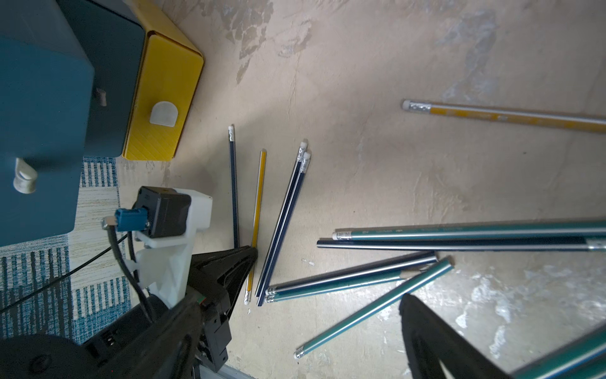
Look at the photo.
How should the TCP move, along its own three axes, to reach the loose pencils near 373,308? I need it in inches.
right 2.5, down 3.3, forward 2.4

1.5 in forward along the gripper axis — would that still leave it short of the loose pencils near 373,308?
Yes.

